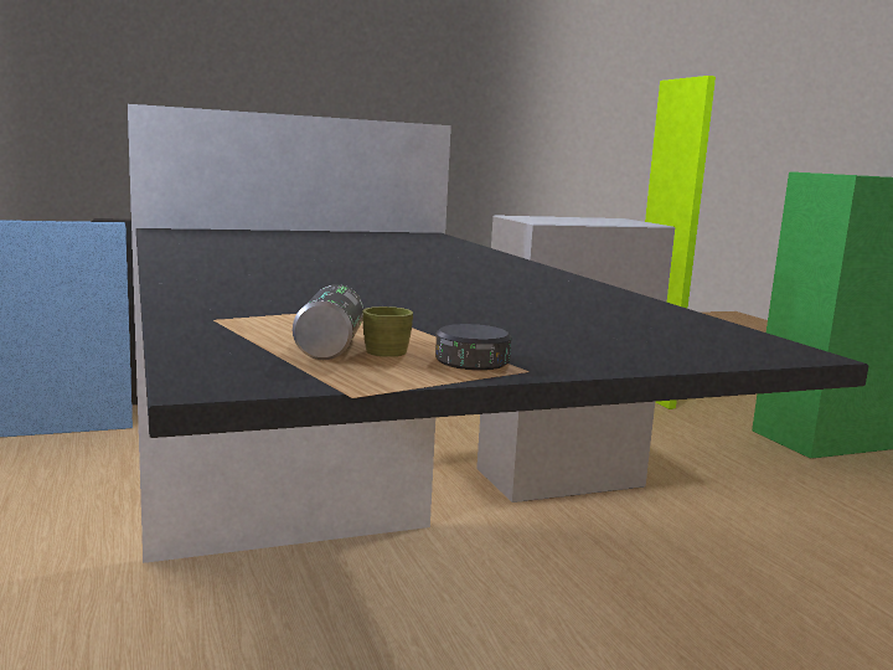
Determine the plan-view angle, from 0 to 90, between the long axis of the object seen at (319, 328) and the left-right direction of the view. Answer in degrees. 89°
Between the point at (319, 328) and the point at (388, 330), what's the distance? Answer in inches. 3 in
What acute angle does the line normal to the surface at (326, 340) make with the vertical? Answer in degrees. 90°
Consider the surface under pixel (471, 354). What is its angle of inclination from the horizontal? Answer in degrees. 90°
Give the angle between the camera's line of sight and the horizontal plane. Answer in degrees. 13°
